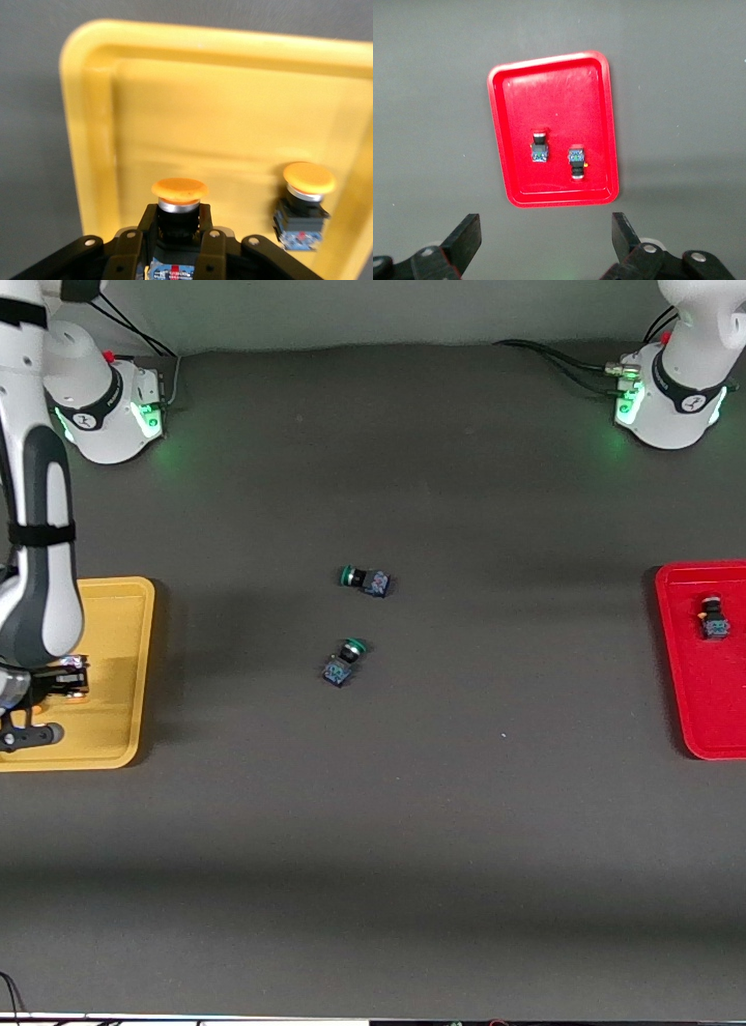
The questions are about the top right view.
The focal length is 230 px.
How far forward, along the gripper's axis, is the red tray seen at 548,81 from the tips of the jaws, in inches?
13.9in forward.
